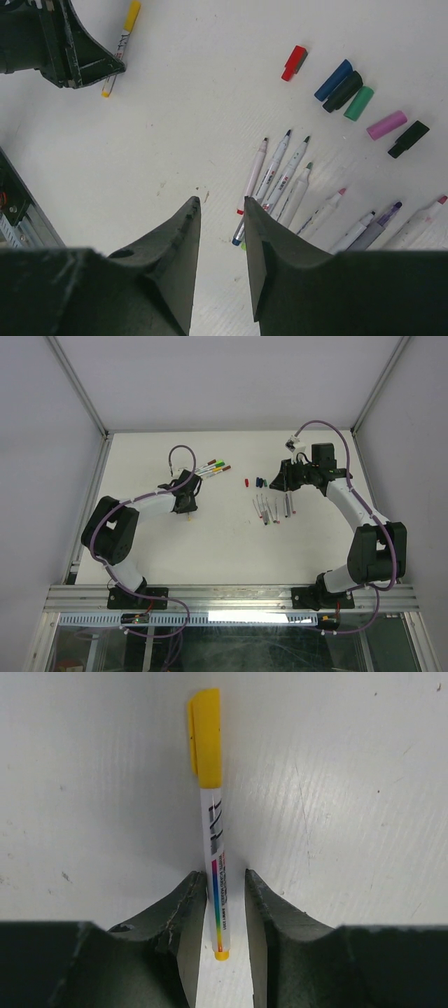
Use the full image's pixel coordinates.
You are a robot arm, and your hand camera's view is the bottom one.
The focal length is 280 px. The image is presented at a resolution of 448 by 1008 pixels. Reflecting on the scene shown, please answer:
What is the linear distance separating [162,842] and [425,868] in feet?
0.486

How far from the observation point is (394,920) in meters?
0.165

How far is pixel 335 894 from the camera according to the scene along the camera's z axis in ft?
0.517

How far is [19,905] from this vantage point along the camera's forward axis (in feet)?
0.499

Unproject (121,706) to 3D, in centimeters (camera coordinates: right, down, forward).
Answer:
(-4.6, -6.1, 12.3)

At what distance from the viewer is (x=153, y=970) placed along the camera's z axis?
0.054m

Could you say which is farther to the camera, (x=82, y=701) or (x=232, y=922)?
(x=232, y=922)

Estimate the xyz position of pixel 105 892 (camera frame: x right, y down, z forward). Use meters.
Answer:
(-0.066, 0.027, 0.151)

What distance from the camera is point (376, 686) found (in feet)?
0.407

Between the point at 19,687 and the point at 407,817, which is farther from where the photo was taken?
the point at 407,817

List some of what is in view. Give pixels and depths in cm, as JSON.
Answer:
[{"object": "yellow-capped pen", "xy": [213, 822], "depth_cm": 13.5}]

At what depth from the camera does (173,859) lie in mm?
147

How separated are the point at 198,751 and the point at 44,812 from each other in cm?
8.3

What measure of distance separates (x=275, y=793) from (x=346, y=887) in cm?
6.9

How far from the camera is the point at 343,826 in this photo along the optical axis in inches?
5.70

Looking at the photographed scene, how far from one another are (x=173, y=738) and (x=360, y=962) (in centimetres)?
12.2

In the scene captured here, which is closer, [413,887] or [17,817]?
[17,817]

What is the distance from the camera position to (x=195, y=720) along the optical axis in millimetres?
123
